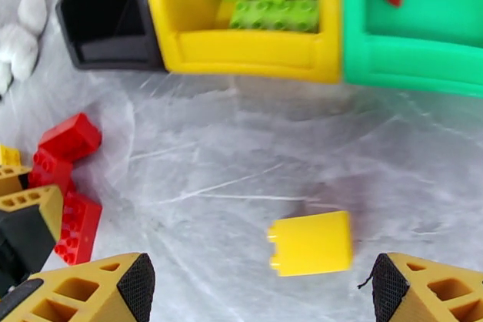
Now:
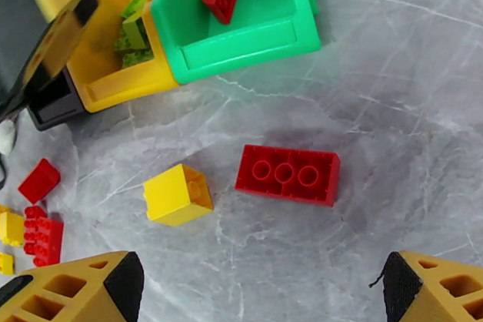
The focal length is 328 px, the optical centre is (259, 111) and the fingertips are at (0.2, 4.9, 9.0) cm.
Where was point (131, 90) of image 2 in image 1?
[257, 65]
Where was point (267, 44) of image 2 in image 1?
[478, 78]
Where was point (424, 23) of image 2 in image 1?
out of view
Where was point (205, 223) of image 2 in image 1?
[338, 275]
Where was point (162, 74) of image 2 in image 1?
[322, 61]
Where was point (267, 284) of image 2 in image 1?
out of view
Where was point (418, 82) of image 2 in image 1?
out of view
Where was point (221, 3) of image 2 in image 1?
out of view
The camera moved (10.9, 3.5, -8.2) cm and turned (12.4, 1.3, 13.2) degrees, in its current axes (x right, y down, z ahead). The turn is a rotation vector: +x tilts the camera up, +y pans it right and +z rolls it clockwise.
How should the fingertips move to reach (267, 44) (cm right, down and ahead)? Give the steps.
In image 1: (478, 78)
Lens distortion: too large to triangulate
Depth ~ 23.3 cm
Right of the camera = (x - centre x) * depth / focal length = (267 - 259) * 23.3 / 328 = 0.6 cm
Down from the camera = (y - centre y) * depth / focal length = (44 - 111) * 23.3 / 328 = -4.8 cm
From the fingertips = (right, down, depth) - fingertips = (0.6, -4.8, 23.3) - (0.2, 4.9, 9.0) = (0.4, -9.7, 14.3) cm
Between the fingers? no
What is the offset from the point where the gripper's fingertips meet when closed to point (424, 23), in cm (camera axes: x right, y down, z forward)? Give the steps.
In image 1: out of view, so can't triangulate
Depth ~ 22.7 cm
Right of the camera ~ 13.1 cm
Down from the camera ~ -7.0 cm
From the fingertips = (right, down, depth) - fingertips = (13.1, -7.0, 22.7) - (0.2, 4.9, 9.0) = (12.9, -11.9, 13.7) cm
Between the fingers? no
